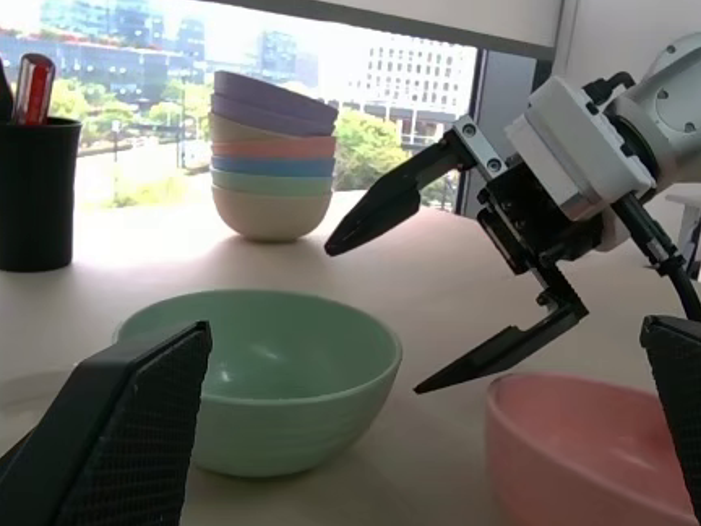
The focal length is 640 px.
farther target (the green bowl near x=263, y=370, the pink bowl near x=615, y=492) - the green bowl
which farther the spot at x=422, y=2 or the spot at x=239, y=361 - the spot at x=422, y=2
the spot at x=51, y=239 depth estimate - 53 centimeters
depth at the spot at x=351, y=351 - 34 centimeters
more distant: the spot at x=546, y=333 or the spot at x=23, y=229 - the spot at x=23, y=229
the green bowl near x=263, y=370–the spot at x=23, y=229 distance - 28 centimeters
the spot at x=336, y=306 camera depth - 35 centimeters
